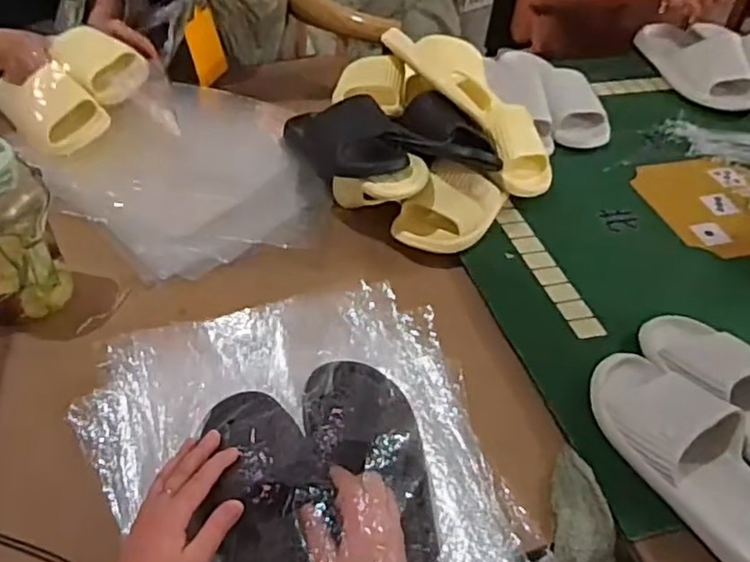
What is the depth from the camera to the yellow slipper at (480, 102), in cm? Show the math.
Edge pixels: (397, 29), (537, 196)
True span parallel to the image plane ≈ 31.0 cm
Apparent span = √((537 - 397)² + (196 - 29)²) = 218 px
Focal length ≈ 630 px
Distance from the camera = focal length × true span / apparent span = 630 × 31.0 / 218 = 89.6 cm
